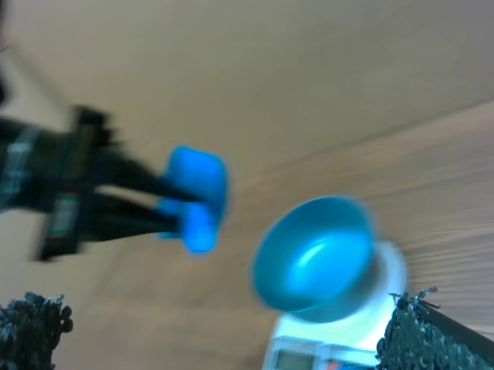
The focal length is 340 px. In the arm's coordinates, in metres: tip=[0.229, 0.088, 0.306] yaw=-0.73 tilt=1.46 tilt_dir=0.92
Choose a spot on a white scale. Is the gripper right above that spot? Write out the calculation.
White scale: pixel (318, 351)
Spot straight below the gripper: below the picture
Gap right in the picture ~ -0.094 m
Gap up in the picture ~ 0.176 m
Picture right, in the arm's axes = (cos(yaw), sin(yaw)) = (cos(-0.73), sin(-0.73)) = (0.745, -0.667)
Picture up, in the arm's axes = (-sin(yaw), cos(yaw)) = (0.667, 0.745)
Move = gap right * picture right + gap up * picture up = -0.094 * (0.745, -0.667) + 0.176 * (0.667, 0.745) = (0.047, 0.194) m
Target = tip + move = (0.229, 0.088) + (0.047, 0.194) = (0.276, 0.282) m
Length of the move = sqrt(0.047**2 + 0.194**2) = 0.200 m
Lined up (within 0.02 m)? 0.200 >= 0.02, so no
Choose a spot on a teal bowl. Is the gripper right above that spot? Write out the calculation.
Teal bowl: pixel (312, 259)
Spot straight below the gripper: below the picture
Gap right in the picture ~ -0.063 m
Gap up in the picture ~ 0.295 m
Picture right, in the arm's axes = (cos(yaw), sin(yaw)) = (cos(-0.73), sin(-0.73)) = (0.745, -0.667)
Picture up, in the arm's axes = (-sin(yaw), cos(yaw)) = (0.667, 0.745)
Move = gap right * picture right + gap up * picture up = -0.063 * (0.745, -0.667) + 0.295 * (0.667, 0.745) = (0.150, 0.262) m
Target = tip + move = (0.229, 0.088) + (0.150, 0.262) = (0.379, 0.350) m
Length of the move = sqrt(0.150**2 + 0.262**2) = 0.302 m
Lined up (within 0.02 m)? 0.302 >= 0.02, so no
